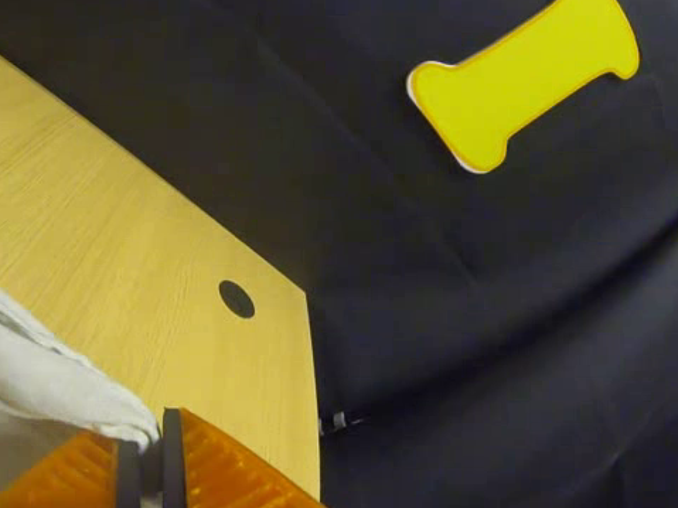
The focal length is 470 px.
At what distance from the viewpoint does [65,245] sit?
0.317 meters

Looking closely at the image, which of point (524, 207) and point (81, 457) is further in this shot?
point (524, 207)

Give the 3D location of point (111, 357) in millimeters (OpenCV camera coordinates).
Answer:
(-158, 89, 289)

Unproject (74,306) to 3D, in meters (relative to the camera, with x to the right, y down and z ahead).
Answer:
(-0.189, 0.047, 0.287)

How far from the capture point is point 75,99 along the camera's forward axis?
16.88 inches

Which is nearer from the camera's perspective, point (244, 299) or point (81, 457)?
point (81, 457)

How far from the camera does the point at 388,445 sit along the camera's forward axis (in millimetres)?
608

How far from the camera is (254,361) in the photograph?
446mm

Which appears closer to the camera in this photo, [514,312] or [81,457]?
[81,457]

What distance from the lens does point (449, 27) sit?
0.394 metres

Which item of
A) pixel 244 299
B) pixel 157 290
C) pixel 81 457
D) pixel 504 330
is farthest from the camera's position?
pixel 504 330

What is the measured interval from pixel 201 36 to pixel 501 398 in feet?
2.137

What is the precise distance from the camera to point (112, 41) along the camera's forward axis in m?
0.382

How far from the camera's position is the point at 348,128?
475 millimetres

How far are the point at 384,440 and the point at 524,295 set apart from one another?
307mm

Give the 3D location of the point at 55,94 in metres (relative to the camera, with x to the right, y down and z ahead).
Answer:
(-0.317, -0.217, 0.421)

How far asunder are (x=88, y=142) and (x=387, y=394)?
0.576 metres

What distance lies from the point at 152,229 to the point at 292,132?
7.63 inches

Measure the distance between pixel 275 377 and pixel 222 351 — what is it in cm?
7.8

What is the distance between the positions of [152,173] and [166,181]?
0.073 ft

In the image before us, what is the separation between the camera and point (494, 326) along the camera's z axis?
66.7 cm

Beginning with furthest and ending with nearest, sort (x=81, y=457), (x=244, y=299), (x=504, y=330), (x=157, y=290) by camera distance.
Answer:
(x=504, y=330) → (x=244, y=299) → (x=157, y=290) → (x=81, y=457)

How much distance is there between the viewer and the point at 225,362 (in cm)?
40.4
